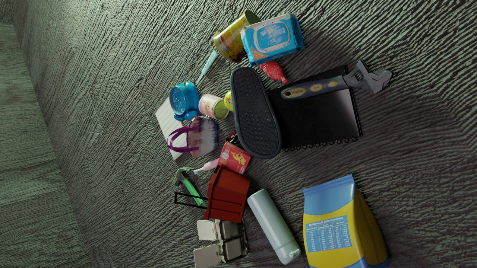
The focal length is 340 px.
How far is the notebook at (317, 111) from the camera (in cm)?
82.7
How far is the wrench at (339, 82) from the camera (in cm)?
75.3
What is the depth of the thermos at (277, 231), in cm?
95.4
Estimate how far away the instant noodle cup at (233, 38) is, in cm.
90.5
